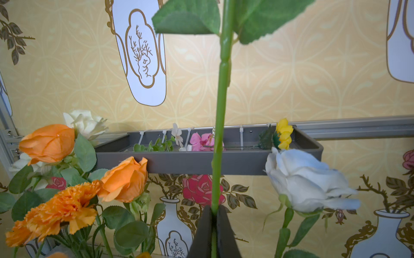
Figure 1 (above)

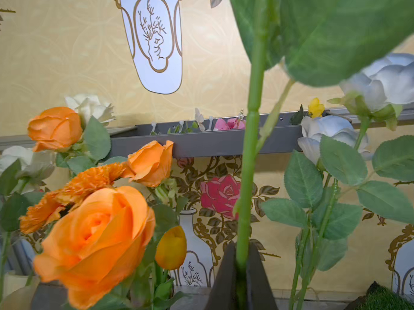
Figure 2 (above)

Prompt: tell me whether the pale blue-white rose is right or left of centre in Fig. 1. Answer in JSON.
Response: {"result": "right"}

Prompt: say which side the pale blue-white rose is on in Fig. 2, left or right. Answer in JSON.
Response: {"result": "right"}

